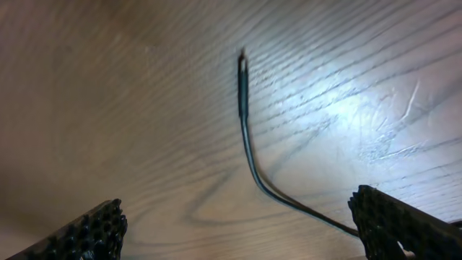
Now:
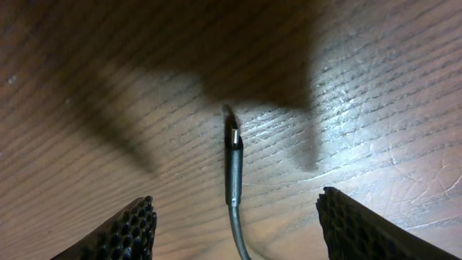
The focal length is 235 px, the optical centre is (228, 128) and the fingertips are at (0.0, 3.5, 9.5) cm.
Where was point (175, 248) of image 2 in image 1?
[204, 175]
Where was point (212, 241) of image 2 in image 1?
[231, 168]
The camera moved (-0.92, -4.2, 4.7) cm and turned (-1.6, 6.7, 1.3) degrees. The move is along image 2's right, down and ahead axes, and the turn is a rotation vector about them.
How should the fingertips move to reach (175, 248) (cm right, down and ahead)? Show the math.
Same point in image 1: (204, 175)
Lens distortion: small
With the camera's turn undone = (204, 175) rotated by (1.6, -6.7, -1.3) degrees = (177, 170)
Disparity in y = 170 - 248 = -78 px
Pixels from centre = 170 - 128 = 42 px
Depth = (focal length * move down - pixels from centre * move ahead) / disparity = (235 * (-4.2) - 42 * 4.7) / (-78) = (-987 - 197.4) / (-78) = -1184.4 / (-78) = 15.2 cm
Right of the camera = (x - centre x) * depth / focal length = (175 - 228) * 15.2 / 235 = -3.4 cm
Down from the camera = (y - centre y) * depth / focal length = (248 - 128) * 15.2 / 235 = 7.8 cm
Offset = (right, down, depth) - fingertips = (-3.4, 7.8, 15.2) - (0.0, 3.5, 9.5) = (-3.4, 4.3, 5.7) cm
Between the fingers? no
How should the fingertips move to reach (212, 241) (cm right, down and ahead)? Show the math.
Same point in image 1: (231, 168)
Lens distortion: small
With the camera's turn undone = (231, 168) rotated by (1.6, -6.7, -1.3) degrees = (204, 162)
Disparity in y = 162 - 241 = -79 px
Pixels from centre = 162 - 128 = 34 px
Depth = (focal length * move down - pixels from centre * move ahead) / disparity = (235 * (-4.2) - 34 * 4.7) / (-79) = (-987 - 159.8) / (-79) = -1146.8 / (-79) = 14.5 cm
Right of the camera = (x - centre x) * depth / focal length = (212 - 228) * 14.5 / 235 = -1.0 cm
Down from the camera = (y - centre y) * depth / focal length = (241 - 128) * 14.5 / 235 = 7.0 cm
Offset = (right, down, depth) - fingertips = (-1.0, 7.0, 14.5) - (0.0, 3.5, 9.5) = (-1.0, 3.5, 5.0) cm
Between the fingers? no
